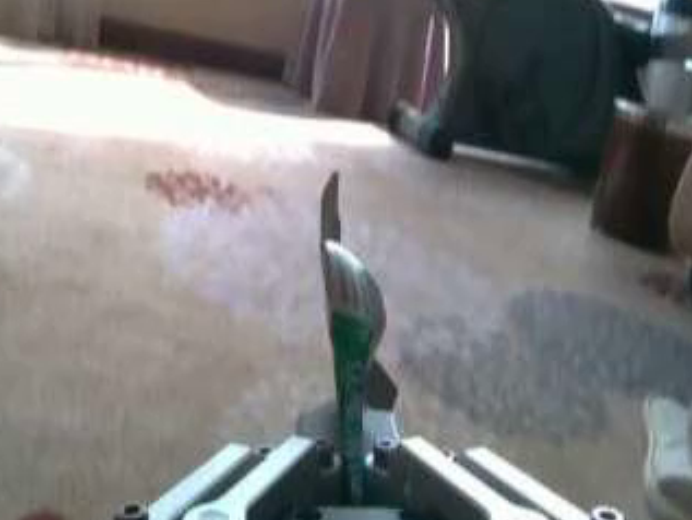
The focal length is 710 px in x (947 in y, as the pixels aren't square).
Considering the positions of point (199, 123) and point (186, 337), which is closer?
point (186, 337)

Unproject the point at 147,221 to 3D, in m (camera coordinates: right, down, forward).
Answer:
(-0.326, -0.048, 1.143)

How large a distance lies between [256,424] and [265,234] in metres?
0.53

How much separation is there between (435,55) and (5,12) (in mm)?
1594

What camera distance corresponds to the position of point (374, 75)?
254.8cm

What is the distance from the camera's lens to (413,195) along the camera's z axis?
1.73 metres

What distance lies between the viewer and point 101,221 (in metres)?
1.10

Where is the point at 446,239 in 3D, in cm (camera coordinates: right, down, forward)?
(20.0, -3.4, 146.1)

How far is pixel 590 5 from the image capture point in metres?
2.43

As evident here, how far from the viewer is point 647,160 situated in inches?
68.58

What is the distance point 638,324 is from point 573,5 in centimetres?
138.0

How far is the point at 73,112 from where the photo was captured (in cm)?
167.6

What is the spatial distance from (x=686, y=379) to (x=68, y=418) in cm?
89.0

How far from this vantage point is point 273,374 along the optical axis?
0.81 meters

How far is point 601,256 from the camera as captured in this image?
5.273ft

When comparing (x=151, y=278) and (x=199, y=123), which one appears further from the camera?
(x=199, y=123)

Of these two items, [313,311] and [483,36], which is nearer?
[313,311]
